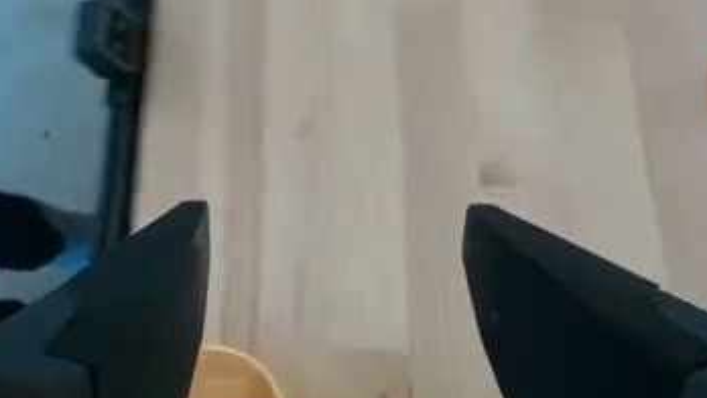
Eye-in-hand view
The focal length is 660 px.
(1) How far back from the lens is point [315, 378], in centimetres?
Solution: 40.6
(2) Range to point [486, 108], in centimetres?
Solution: 43.3
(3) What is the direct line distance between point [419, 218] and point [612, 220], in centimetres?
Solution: 11.0
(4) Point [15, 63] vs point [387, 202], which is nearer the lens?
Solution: point [387, 202]
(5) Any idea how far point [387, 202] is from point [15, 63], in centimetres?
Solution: 137.9
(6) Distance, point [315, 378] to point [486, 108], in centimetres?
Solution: 20.0
